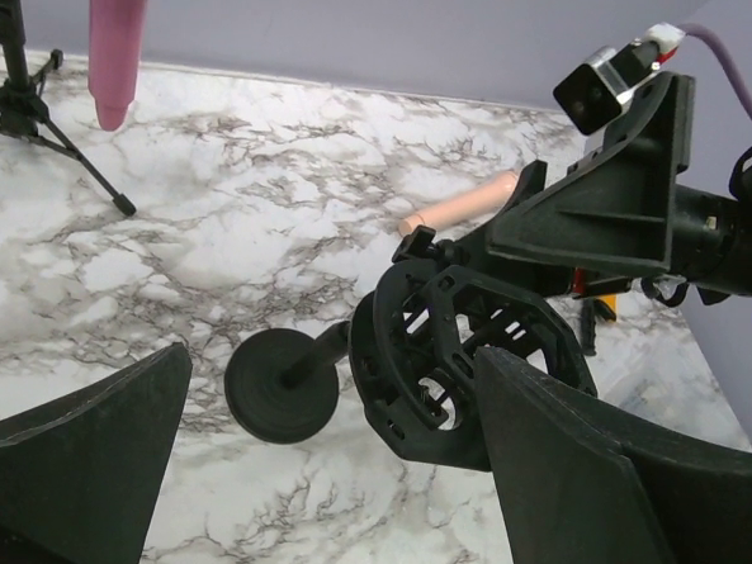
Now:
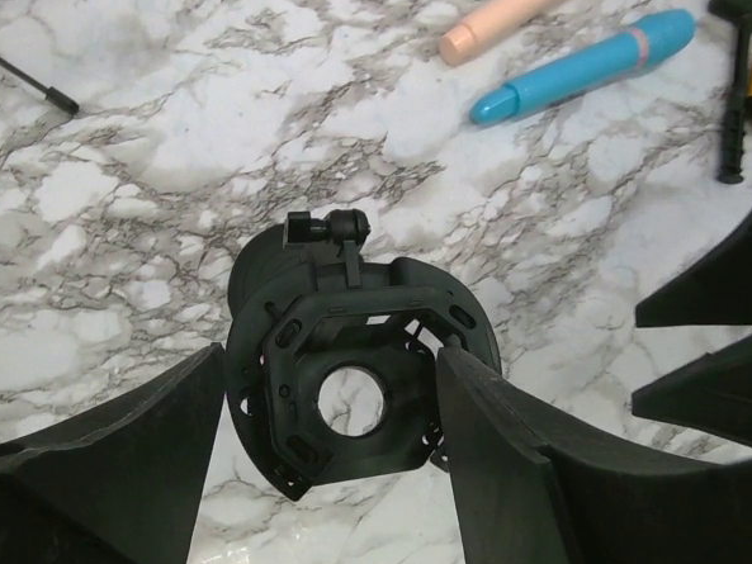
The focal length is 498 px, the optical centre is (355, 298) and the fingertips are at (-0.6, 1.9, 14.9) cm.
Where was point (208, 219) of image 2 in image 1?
[218, 313]
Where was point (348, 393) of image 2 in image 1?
[309, 471]
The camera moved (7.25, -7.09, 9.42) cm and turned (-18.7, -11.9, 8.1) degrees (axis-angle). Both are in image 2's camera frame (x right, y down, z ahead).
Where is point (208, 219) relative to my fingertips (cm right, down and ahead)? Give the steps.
Match in image 1: (218, 313)
Lens distortion: small
Without the rotation = (218, 313) rotated by (18.7, 11.9, -8.1) degrees = (314, 161)
Disparity in x = 314 - 208 = 106 px
Pixels from centre = 314 - 355 = -41 px
Depth = (focal length × move right - pixels from centre × move ahead) / disparity = (498 × 7.25 - (-41) × 9.42) / 106 = (3610.5 - (-386.22)) / 106 = 3996.72 / 106 = 37.7 cm
Right of the camera = (x - centre x) × depth / focal length = (208 - 355) × 37.7 / 498 = -11.1 cm
Down from the camera = (y - centre y) × depth / focal length = (219 - 298) × 37.7 / 498 = -6.0 cm
Offset = (right, down, depth) - fingertips = (-11.1, -6.0, 37.7) - (-0.6, 1.9, 14.9) = (-10.5, -7.9, 22.8) cm
Between the fingers? no
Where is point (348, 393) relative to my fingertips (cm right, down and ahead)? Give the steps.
Match in image 1: (309, 471)
Lens distortion: small
Without the rotation = (309, 471) rotated by (18.7, 11.9, -8.1) degrees = (426, 300)
Disparity in y = 300 - 393 = -93 px
Pixels from centre = 300 - 298 = 2 px
Depth = (focal length × move down - pixels from centre × move ahead) / disparity = (498 × (-7.09) - 2 × 9.42) / (-93) = (-3530.82 - 18.84) / (-93) = -3549.66 / (-93) = 38.2 cm
Right of the camera = (x - centre x) × depth / focal length = (348 - 355) × 38.2 / 498 = -0.5 cm
Down from the camera = (y - centre y) × depth / focal length = (393 - 298) × 38.2 / 498 = 7.3 cm
Offset = (right, down, depth) - fingertips = (-0.5, 7.3, 38.2) - (-0.6, 1.9, 14.9) = (0.1, 5.4, 23.3) cm
Between the fingers? no
